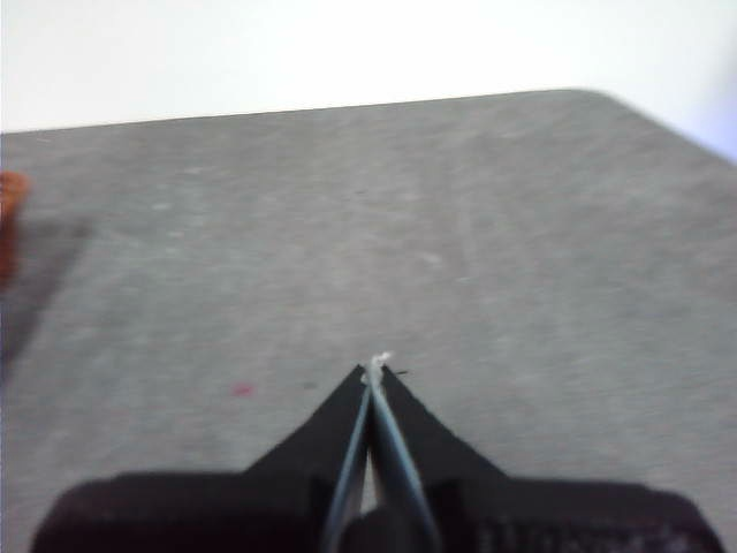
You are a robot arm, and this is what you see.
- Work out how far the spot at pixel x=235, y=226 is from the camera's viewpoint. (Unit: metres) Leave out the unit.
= 0.444
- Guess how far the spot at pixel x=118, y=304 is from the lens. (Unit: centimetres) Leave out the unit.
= 35.2
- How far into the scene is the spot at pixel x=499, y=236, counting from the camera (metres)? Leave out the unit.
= 0.415
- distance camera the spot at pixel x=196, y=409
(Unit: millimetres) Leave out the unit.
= 275
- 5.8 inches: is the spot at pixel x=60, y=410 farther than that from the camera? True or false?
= True
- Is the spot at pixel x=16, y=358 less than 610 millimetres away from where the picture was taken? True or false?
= True
